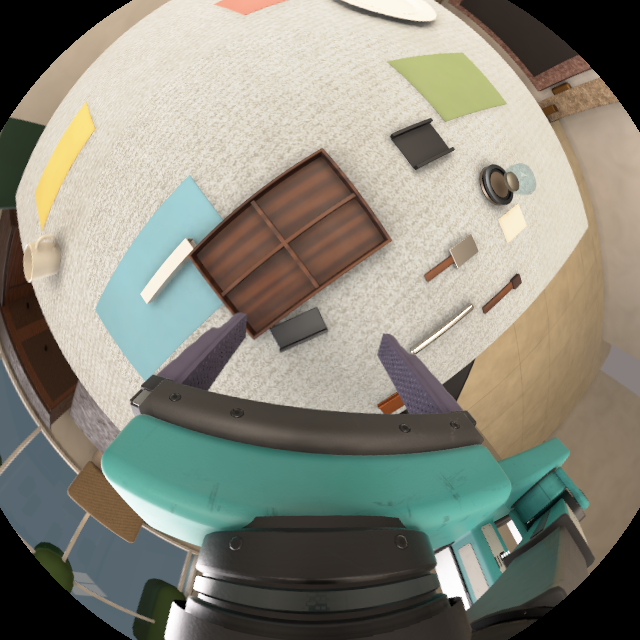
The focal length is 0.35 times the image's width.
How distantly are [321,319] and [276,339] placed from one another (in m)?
0.07

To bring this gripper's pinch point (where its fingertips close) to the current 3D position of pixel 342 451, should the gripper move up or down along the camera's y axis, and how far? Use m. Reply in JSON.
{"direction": "down", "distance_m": 0.024}

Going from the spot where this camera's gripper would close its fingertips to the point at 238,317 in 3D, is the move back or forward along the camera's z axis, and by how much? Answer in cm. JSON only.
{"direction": "back", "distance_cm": 2.3}

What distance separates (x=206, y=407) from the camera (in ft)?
0.21

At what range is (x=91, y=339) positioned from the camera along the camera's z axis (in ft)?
1.07

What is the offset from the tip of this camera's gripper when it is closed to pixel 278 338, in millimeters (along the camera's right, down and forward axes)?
(-57, 13, 125)

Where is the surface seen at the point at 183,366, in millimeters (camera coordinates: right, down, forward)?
(-71, 24, 99)

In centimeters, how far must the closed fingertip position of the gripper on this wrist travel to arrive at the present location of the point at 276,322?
11.3

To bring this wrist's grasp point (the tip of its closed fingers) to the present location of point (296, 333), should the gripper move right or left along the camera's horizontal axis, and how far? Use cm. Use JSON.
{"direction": "left", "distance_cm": 3.0}

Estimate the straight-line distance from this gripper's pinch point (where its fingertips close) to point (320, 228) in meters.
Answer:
0.16

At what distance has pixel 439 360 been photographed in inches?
14.12

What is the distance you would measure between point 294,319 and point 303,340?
33 mm

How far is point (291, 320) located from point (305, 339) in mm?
35

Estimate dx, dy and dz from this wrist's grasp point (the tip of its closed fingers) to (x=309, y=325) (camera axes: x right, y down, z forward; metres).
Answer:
(-0.010, -0.007, 0.120)

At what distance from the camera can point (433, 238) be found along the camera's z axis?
0.970 feet

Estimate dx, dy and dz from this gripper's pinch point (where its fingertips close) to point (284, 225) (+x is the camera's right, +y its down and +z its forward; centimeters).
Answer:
(-4.3, -14.3, 7.5)

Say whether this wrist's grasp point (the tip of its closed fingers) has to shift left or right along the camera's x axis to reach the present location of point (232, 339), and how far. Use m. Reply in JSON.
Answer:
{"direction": "left", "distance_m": 0.063}

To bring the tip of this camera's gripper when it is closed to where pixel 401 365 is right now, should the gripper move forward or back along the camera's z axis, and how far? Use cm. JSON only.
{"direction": "back", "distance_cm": 5.0}

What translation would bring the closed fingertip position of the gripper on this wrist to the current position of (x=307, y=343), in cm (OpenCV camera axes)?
(-1.4, 2.1, 13.2)

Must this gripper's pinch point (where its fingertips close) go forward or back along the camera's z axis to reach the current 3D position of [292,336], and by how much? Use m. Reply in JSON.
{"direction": "forward", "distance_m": 0.125}
